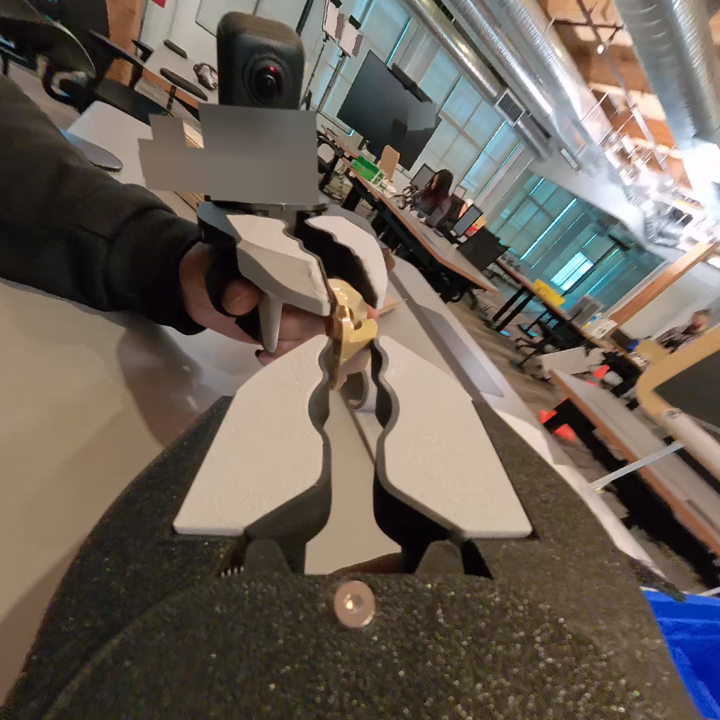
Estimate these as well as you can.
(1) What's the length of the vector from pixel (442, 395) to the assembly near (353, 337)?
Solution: approximately 5.2 cm
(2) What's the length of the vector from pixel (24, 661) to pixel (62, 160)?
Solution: approximately 28.9 cm
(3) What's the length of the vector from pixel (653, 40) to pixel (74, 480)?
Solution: approximately 409.4 cm
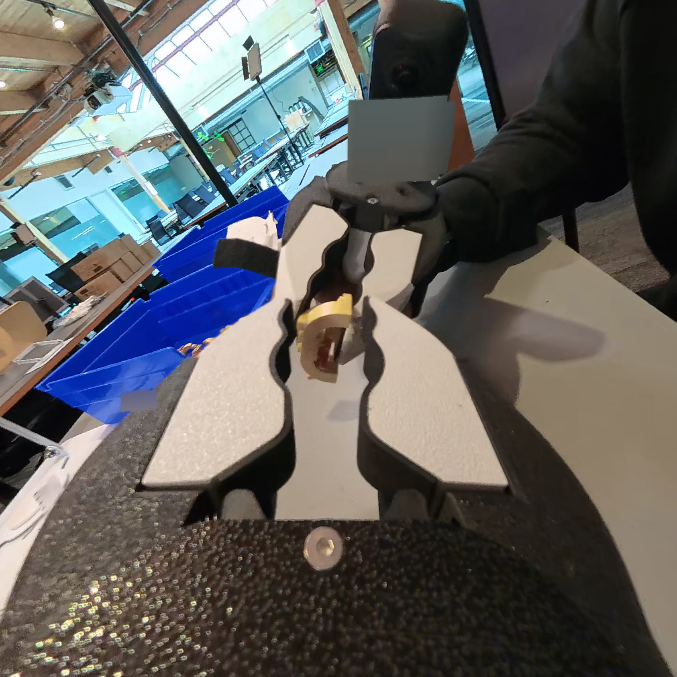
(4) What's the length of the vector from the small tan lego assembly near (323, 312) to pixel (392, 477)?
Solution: approximately 7.8 cm
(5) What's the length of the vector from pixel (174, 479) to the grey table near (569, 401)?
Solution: approximately 22.1 cm
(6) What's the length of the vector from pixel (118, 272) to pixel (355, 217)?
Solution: approximately 277.8 cm
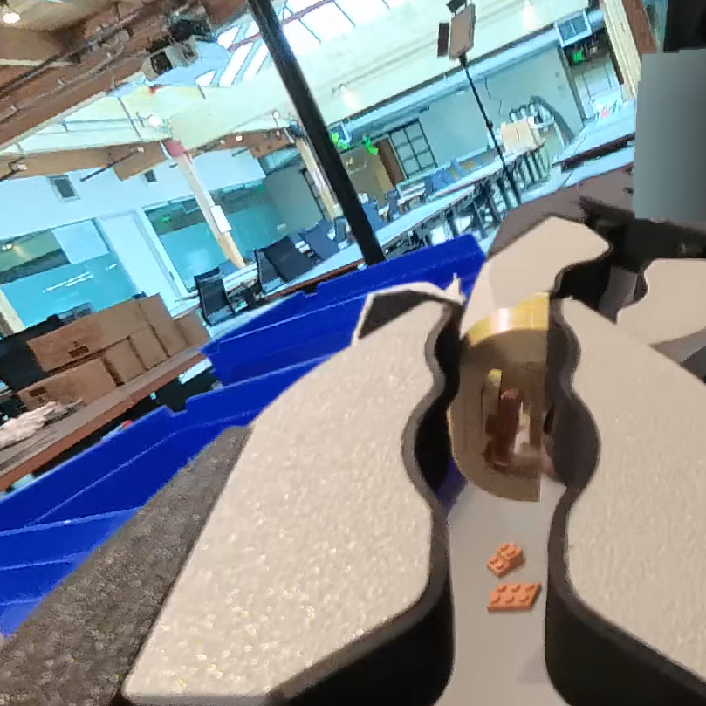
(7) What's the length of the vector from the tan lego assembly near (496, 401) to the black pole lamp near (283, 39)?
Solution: approximately 161.8 cm
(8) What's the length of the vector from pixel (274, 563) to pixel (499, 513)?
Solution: approximately 35.5 cm
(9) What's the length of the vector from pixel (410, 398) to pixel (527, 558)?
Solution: approximately 28.4 cm
